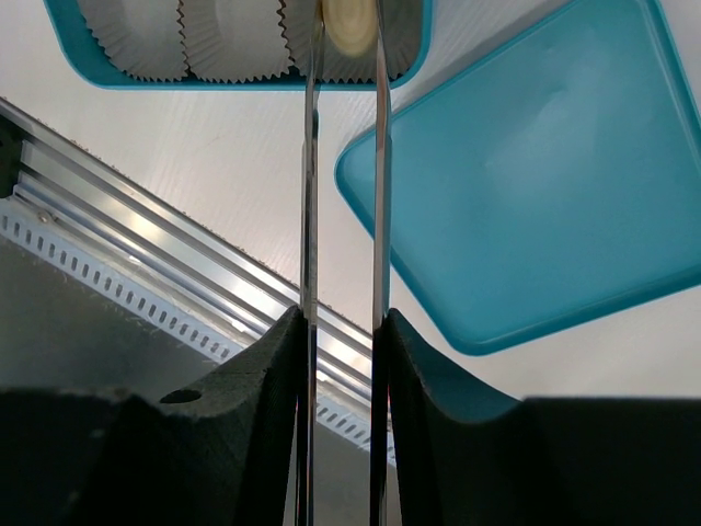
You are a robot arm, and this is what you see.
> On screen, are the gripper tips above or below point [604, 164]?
below
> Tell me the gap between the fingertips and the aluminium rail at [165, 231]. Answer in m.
0.241 meters
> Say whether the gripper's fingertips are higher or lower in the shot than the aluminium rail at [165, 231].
lower
